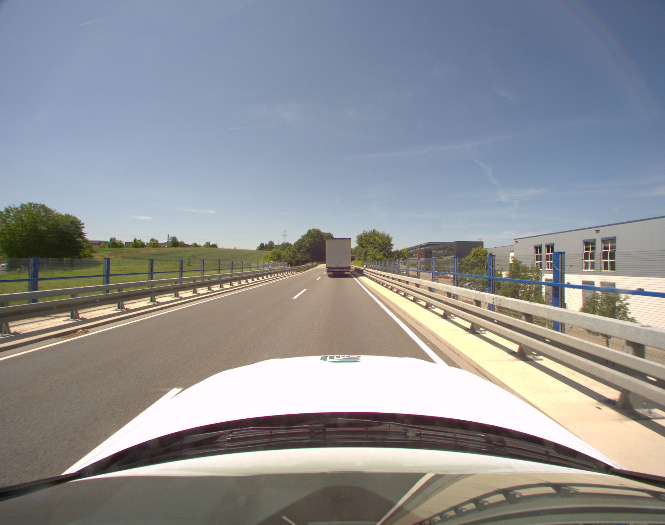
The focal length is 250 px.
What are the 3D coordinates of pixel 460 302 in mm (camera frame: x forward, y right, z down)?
(5059, 2510, 839)

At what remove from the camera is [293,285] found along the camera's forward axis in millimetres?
17438

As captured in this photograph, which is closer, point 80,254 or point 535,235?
point 535,235

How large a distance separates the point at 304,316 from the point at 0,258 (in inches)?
4420

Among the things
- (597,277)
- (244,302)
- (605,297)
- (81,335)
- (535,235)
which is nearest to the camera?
(81,335)

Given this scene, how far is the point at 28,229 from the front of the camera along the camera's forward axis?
6101 cm

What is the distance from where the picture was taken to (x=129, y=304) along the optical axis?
8.66 metres

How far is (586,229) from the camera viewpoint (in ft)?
141

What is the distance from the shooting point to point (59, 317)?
253 inches

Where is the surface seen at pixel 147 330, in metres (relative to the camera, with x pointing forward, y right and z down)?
(5.67, -4.33, 1.56)

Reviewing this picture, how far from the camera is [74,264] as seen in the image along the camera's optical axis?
233 feet

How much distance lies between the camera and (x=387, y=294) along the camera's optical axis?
11.0 metres

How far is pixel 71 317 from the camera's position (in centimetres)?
638

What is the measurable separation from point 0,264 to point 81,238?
19129 mm

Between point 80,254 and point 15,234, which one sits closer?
point 15,234

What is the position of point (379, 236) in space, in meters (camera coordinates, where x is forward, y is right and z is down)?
(58.06, 9.88, -5.60)

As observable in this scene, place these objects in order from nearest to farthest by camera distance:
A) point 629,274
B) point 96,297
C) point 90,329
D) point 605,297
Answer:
1. point 90,329
2. point 96,297
3. point 605,297
4. point 629,274

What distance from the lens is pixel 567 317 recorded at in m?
2.98

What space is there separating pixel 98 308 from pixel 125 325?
8.66 feet

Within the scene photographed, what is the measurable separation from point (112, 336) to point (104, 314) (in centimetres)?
242

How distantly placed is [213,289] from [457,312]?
40.5 ft

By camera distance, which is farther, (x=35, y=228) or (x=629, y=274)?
(x=35, y=228)

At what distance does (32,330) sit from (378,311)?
805cm
